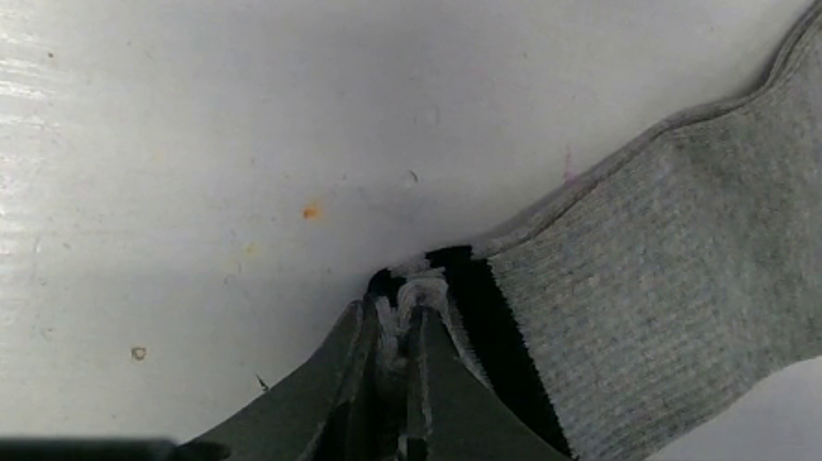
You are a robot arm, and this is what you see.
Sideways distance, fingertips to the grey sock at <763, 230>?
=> About 8.9cm to the right, I think.
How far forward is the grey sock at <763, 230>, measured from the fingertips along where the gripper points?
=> Close to 3.5cm.
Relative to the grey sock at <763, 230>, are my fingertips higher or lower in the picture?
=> In the picture, the fingertips appear lower than the grey sock at <763, 230>.
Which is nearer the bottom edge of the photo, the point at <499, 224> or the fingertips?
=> The fingertips are closer to the bottom edge than the point at <499, 224>.
